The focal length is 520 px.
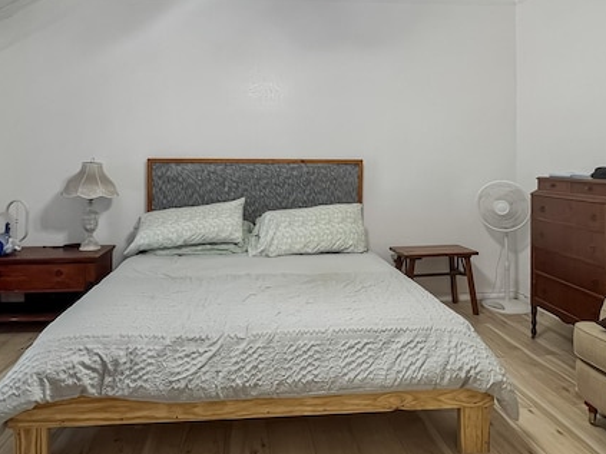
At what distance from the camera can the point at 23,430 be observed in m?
1.89

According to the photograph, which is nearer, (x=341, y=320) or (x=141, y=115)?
(x=341, y=320)

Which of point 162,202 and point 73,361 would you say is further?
point 162,202

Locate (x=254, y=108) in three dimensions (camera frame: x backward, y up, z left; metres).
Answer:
(-4.07, 0.95, 0.39)

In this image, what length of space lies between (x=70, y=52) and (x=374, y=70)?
240 cm

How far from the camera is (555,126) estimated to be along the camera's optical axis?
3.90 m

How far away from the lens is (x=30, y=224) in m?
3.93

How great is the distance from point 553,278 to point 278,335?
2125 mm

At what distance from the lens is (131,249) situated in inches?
140

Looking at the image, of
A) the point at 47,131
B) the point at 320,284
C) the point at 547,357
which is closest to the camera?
the point at 320,284

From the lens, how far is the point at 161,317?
6.92 feet

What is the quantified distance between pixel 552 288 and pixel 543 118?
145 centimetres

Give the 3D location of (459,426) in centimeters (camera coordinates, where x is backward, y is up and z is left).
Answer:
(-213, -80, -63)

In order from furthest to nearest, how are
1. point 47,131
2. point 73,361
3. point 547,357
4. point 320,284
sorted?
point 47,131 > point 547,357 > point 320,284 > point 73,361

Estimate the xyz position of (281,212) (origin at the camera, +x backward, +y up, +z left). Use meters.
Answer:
(-3.79, 0.11, 0.16)

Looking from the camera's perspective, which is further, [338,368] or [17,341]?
[17,341]

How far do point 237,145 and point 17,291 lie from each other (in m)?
1.89

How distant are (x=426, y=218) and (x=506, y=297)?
96 centimetres

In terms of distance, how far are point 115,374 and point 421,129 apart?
127 inches

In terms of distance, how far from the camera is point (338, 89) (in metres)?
4.16

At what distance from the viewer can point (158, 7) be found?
3.93m

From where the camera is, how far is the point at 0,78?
151 inches

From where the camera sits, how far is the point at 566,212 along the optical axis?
315cm
